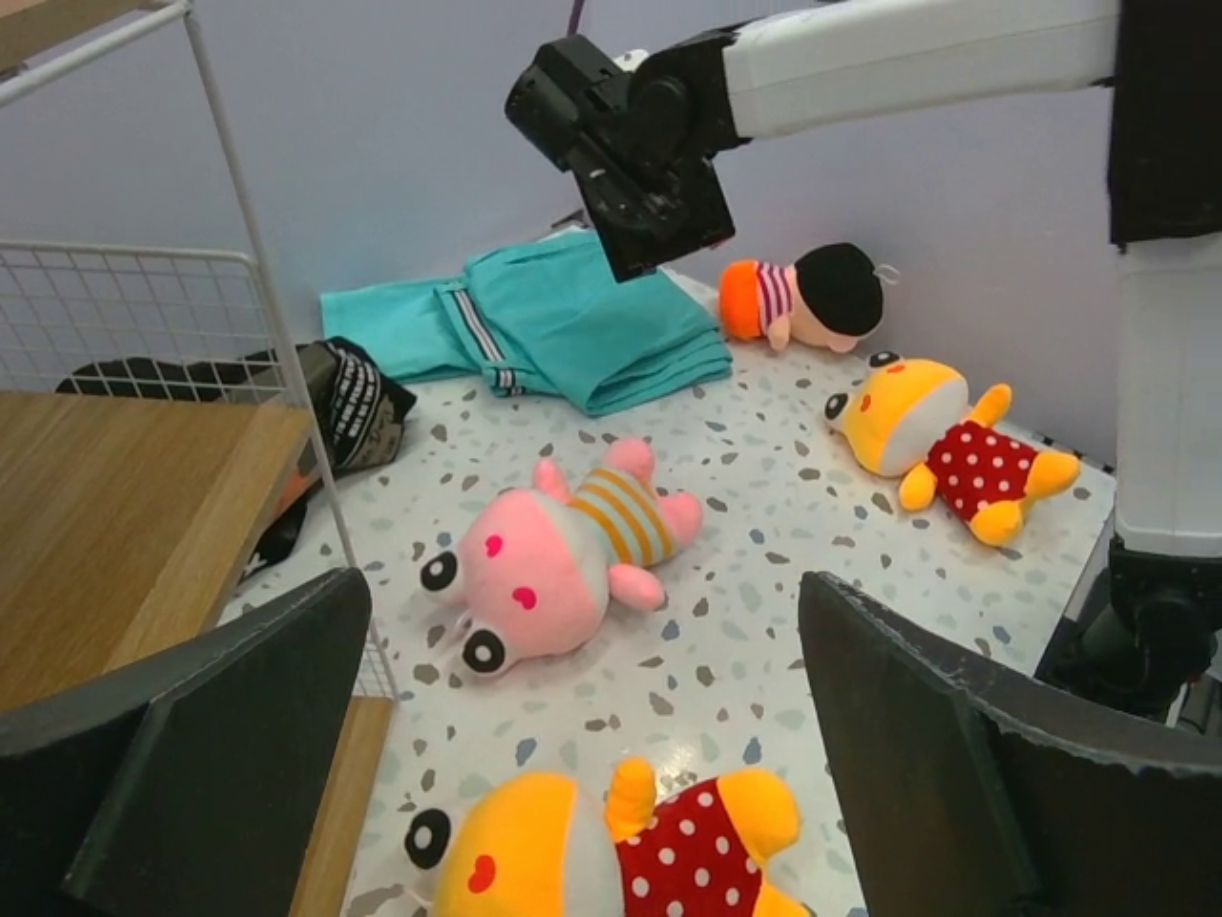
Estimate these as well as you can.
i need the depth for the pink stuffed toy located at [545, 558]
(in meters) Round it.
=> Approx. 0.48 m
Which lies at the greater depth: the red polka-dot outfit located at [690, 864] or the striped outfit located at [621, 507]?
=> The striped outfit
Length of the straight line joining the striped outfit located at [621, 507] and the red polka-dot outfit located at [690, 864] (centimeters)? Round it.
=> Approx. 24 cm
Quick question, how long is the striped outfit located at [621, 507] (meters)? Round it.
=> Approx. 0.08 m
